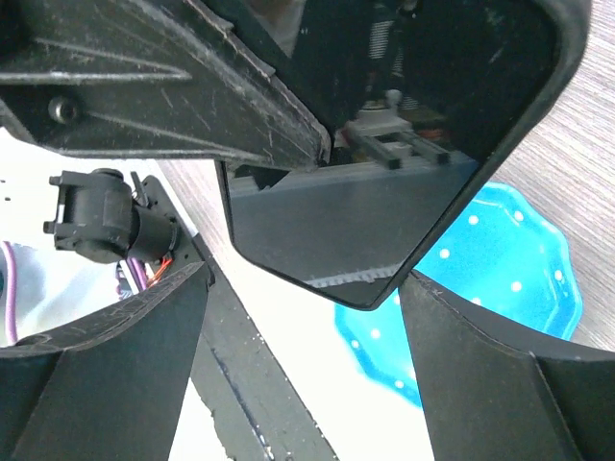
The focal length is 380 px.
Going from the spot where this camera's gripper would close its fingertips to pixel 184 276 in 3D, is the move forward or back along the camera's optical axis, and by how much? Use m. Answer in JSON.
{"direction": "back", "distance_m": 0.023}

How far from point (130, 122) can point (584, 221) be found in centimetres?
32.8

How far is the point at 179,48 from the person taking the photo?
7.8 cm

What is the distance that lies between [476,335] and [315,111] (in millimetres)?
62

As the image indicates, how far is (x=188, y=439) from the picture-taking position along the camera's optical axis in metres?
0.410

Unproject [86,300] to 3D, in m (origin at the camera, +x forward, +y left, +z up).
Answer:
(0.539, 0.321, -0.101)

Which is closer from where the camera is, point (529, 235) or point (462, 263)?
point (529, 235)

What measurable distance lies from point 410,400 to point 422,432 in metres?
0.036

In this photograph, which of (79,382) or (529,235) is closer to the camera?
(79,382)

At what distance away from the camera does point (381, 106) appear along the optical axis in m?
0.078

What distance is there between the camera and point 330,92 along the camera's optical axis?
81mm

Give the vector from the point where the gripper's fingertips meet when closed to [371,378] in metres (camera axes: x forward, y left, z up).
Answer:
(0.166, -0.055, -0.107)

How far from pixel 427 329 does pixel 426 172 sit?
0.170 ft

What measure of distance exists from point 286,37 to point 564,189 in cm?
31.2

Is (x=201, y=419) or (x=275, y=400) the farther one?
(x=201, y=419)

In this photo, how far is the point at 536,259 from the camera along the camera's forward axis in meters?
0.288

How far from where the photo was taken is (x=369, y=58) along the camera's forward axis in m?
0.071

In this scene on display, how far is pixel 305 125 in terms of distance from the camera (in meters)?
0.087

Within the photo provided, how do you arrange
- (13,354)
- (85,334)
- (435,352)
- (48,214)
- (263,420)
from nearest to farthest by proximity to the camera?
1. (13,354)
2. (85,334)
3. (435,352)
4. (48,214)
5. (263,420)

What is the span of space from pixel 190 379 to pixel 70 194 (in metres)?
0.235

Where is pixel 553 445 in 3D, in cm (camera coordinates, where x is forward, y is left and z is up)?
(6.1, -4.0, -3.5)

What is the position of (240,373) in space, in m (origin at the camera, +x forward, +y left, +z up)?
(0.398, 0.073, -0.152)

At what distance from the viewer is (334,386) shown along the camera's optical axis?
35.2 centimetres

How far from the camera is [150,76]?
0.273 ft

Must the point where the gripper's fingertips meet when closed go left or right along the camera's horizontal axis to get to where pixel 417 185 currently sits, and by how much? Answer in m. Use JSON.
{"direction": "right", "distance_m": 0.029}

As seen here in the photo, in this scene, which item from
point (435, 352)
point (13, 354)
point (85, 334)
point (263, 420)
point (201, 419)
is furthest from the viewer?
point (201, 419)

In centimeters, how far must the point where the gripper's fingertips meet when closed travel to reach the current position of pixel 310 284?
2.2
